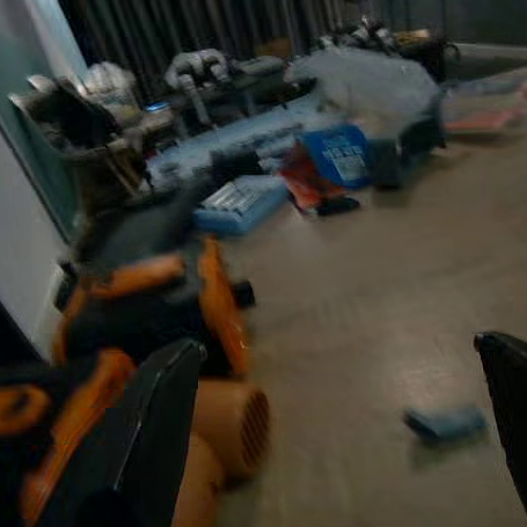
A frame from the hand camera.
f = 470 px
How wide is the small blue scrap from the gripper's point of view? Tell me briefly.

The small blue scrap is roughly 1.6cm across.

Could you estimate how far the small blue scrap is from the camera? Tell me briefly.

From the viewpoint of this photo, the small blue scrap is 21.6cm away.

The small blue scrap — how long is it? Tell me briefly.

The estimate for the length of the small blue scrap is 3.6cm.

